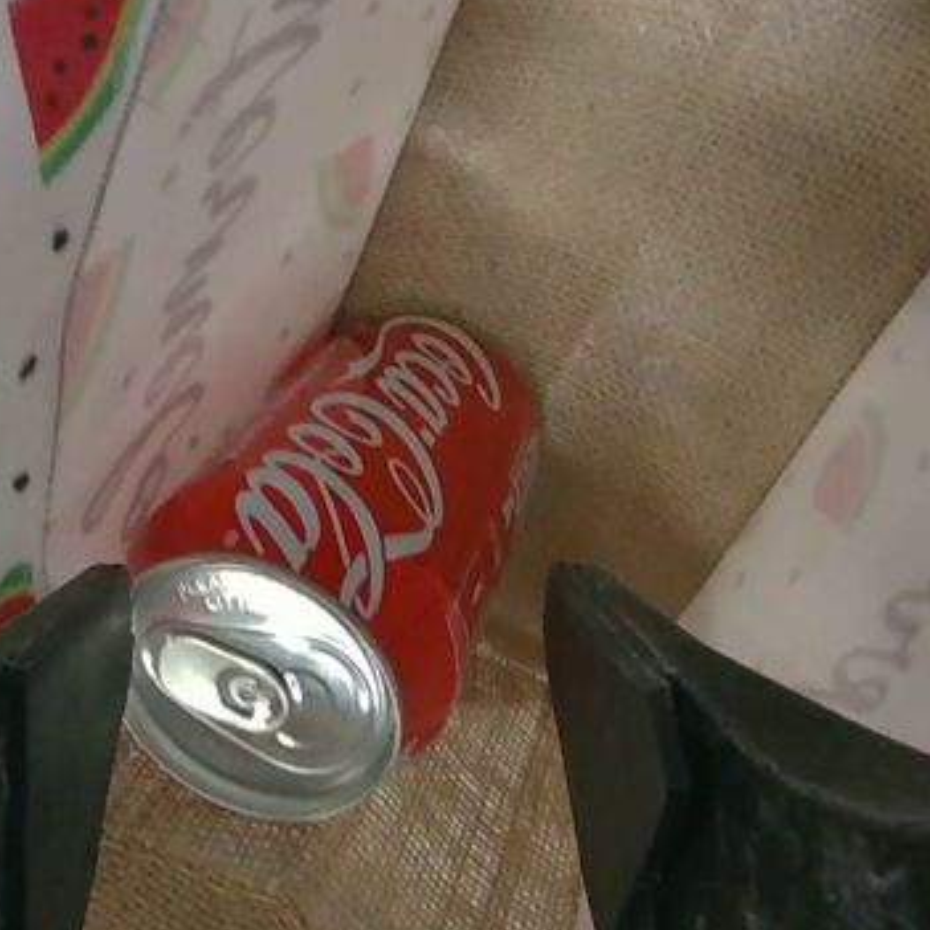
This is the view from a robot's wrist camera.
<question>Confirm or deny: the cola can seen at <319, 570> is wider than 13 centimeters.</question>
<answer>no</answer>
